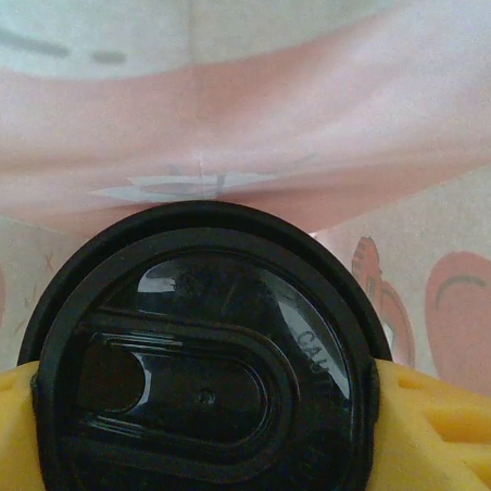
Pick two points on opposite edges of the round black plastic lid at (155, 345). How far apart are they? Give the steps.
Actual size ≈ 8.0 cm
Edges: (23, 345), (386, 345)
Apparent size = 386 − 23 = 363 px
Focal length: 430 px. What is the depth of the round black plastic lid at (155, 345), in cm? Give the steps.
Depth = focal length × actual size / apparent size = 430 × 8.0 / 363 = 9.5 cm
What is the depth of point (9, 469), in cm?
6.9
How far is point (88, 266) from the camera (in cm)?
9.8
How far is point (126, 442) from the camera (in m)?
0.08
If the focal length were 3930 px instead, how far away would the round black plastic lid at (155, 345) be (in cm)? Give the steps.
Depth = focal length × actual size / apparent size = 3930 × 8.0 / 363 = 86.6 cm
